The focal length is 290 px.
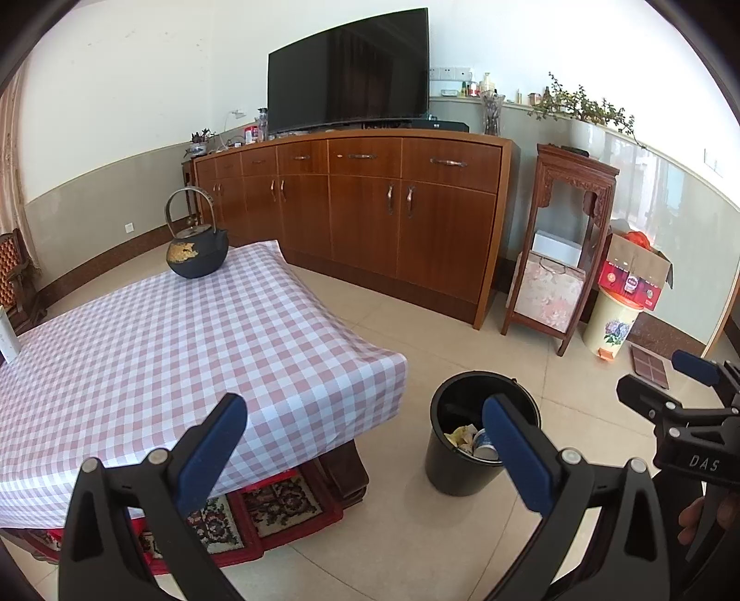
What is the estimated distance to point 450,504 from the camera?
1.789ft

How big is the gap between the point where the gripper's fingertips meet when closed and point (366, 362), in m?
0.194

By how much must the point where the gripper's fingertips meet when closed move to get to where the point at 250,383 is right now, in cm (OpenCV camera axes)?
(-12.4, 4.1, 16.1)

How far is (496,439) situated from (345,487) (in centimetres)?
47.3

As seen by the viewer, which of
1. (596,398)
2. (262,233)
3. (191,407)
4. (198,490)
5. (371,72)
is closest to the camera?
(198,490)

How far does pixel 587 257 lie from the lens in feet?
2.936

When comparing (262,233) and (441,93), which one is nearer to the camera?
(441,93)

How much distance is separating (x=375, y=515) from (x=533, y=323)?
917 millimetres

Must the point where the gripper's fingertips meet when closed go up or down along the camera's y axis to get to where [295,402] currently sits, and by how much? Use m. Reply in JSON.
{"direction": "down", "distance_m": 0.057}

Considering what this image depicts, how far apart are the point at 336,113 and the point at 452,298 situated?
3.899ft

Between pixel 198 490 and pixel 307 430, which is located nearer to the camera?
pixel 198 490

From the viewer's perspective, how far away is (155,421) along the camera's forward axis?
0.235 m

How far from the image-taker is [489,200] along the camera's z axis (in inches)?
33.90

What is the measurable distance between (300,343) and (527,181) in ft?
4.247

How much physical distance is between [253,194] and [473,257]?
1356 mm

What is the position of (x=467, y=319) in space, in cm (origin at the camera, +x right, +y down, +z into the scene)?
(45.2, 1.9, 114.9)

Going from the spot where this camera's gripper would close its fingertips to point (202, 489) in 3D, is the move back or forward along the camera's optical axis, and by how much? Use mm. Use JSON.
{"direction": "back", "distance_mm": 68}

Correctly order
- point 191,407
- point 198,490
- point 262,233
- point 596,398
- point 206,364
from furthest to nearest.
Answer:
1. point 262,233
2. point 596,398
3. point 206,364
4. point 191,407
5. point 198,490

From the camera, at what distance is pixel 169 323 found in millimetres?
391

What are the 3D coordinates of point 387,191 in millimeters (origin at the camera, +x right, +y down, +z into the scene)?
(106, -509, 1077)

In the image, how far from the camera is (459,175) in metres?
0.883

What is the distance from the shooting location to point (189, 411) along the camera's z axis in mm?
251

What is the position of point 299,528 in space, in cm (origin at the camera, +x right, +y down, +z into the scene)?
(-12.3, 41.6, 42.8)

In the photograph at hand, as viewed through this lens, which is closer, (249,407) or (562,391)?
(249,407)

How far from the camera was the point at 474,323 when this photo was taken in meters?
1.118

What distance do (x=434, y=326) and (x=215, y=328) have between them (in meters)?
0.929

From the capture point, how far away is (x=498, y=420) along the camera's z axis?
0.091 metres
